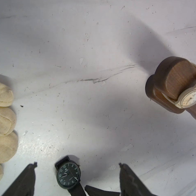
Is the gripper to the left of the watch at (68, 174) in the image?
nope
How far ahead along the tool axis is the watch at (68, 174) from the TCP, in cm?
Along where the gripper points, the separation between its tips and the watch at (68, 174) is 8.3cm.
